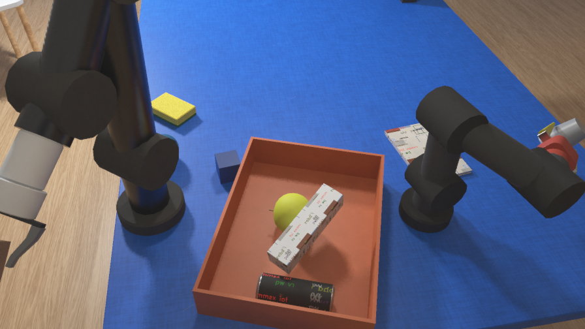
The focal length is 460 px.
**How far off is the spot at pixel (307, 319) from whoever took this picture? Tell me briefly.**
From the viewpoint of this photo, the spot at pixel (307, 319) is 29.7 inches away.

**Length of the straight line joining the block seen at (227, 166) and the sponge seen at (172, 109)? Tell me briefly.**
distance from the block seen at (227, 166) to the sponge seen at (172, 109) is roughly 11.0 inches

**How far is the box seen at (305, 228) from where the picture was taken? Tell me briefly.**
The box seen at (305, 228) appears at a camera distance of 32.8 inches.

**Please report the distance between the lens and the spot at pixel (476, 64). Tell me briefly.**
The spot at pixel (476, 64) sits 56.5 inches from the camera.

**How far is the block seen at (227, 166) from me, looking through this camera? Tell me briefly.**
Looking through the camera, the block seen at (227, 166) is about 39.7 inches away.

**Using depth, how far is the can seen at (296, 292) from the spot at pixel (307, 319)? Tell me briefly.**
Going straight from the can seen at (296, 292) to the spot at pixel (307, 319) covers 2.0 inches.

